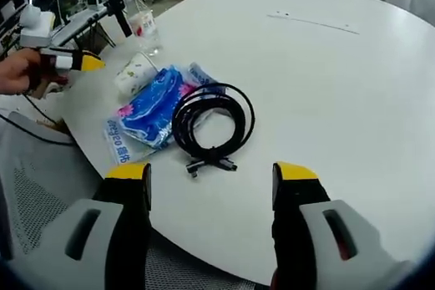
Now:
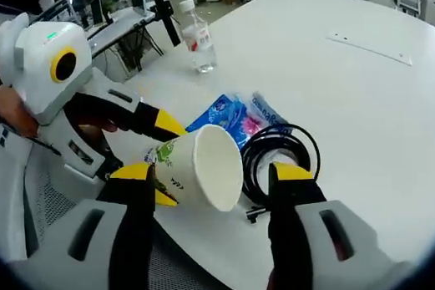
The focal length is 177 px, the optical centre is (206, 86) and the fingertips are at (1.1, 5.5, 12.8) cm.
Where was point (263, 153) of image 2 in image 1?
[199, 113]
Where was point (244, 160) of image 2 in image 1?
[179, 118]
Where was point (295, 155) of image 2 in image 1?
[231, 113]
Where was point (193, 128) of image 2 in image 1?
[137, 100]
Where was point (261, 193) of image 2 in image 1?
[199, 148]
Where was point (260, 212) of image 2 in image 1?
[200, 165]
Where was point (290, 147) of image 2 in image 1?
[224, 105]
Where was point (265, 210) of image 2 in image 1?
[202, 162]
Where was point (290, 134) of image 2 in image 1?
[225, 94]
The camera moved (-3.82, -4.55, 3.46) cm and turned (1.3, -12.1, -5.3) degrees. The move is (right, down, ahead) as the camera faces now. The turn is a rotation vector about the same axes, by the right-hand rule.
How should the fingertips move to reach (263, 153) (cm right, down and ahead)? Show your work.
Same point in image 1: (199, 113)
Lens distortion: too large to triangulate
Depth: about 22.0 cm
Right of the camera: about 7.7 cm
Down from the camera: about 9.1 cm
From the fingertips = (right, down, depth) - fingertips = (7.7, 9.1, 22.0) - (1.1, 5.5, 12.8) = (6.6, 3.6, 9.2) cm
Is that point where the fingertips would close? no
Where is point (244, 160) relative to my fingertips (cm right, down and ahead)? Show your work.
Same point in image 1: (179, 118)
Lens distortion: too large to triangulate
Depth: about 21.5 cm
Right of the camera: about 4.9 cm
Down from the camera: about 9.7 cm
From the fingertips = (right, down, depth) - fingertips = (4.9, 9.7, 21.5) - (1.1, 5.5, 12.8) = (3.8, 4.2, 8.7) cm
Is that point where the fingertips would close? no
